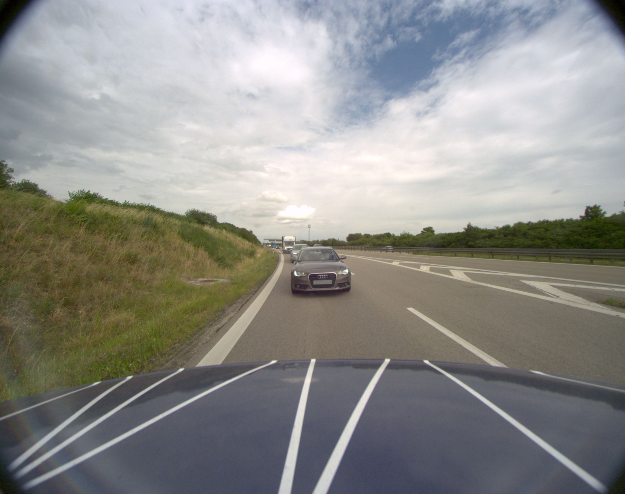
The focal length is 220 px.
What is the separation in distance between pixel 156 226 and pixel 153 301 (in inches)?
354

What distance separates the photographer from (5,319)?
449 centimetres

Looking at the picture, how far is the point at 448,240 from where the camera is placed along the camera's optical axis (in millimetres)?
47728

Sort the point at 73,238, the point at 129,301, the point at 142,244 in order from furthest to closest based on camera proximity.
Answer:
the point at 142,244, the point at 73,238, the point at 129,301

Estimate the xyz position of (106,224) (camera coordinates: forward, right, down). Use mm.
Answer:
(10711, -10120, -1192)

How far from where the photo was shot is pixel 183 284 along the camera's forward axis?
8.80 m

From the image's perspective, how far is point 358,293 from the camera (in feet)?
23.9

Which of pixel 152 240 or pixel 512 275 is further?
pixel 152 240

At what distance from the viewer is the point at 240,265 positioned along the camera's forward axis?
19.2 meters

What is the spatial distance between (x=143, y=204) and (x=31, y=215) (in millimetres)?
24019

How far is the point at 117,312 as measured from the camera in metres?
6.26

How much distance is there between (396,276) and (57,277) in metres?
12.2

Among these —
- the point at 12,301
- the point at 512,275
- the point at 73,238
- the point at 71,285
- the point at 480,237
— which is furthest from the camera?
the point at 480,237

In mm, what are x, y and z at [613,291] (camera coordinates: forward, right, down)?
(6650, 9069, 1262)

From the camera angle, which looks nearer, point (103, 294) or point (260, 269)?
point (103, 294)

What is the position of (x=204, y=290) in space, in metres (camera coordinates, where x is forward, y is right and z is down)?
(8.55, -4.24, 1.60)

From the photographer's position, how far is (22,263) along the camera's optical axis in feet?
19.1

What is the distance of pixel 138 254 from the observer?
929 cm

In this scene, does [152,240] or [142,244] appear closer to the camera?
[142,244]

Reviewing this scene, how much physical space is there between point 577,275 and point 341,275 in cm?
1129

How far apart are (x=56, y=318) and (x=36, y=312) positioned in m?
0.37

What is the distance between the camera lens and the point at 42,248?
267 inches

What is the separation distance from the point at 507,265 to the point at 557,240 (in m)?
26.6
